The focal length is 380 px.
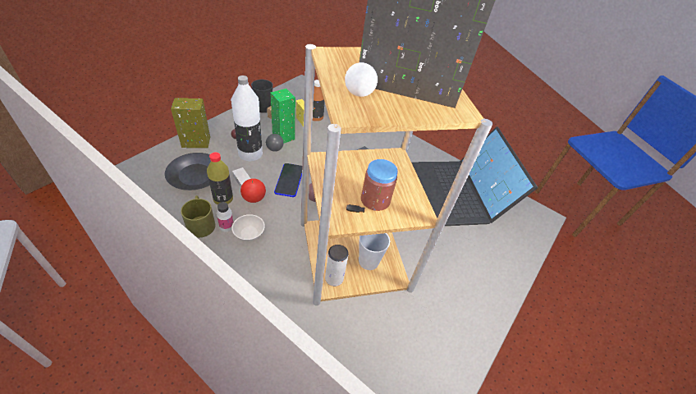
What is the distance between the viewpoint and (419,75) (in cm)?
66.1

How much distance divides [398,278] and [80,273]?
5.372ft

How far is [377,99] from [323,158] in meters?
0.341

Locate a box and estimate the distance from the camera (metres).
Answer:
[190, 122], 1.320 metres

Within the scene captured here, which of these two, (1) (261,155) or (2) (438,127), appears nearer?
(2) (438,127)

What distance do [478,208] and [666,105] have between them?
1631 mm

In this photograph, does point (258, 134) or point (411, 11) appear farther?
point (258, 134)

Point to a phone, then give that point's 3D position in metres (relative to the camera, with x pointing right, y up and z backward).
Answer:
[289,180], at (-0.207, 0.059, -1.333)

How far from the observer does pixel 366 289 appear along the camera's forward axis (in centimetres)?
106.8

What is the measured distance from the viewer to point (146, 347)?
164.6 cm

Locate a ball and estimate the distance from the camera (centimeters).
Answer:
(274,142), 139.0 centimeters

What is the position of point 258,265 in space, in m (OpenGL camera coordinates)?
(-0.258, -0.199, -1.096)

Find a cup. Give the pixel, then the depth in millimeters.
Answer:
(263, 94), 1521 millimeters

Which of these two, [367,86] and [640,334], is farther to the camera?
[640,334]

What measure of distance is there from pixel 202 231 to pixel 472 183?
3.137 feet

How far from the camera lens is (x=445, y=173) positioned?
56.78 inches

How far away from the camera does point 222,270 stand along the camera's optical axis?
553mm

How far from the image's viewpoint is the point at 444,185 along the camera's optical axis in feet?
4.581

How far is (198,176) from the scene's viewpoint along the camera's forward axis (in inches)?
51.23

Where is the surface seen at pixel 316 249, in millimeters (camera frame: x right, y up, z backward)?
(-95, -160, -1140)

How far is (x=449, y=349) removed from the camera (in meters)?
0.989
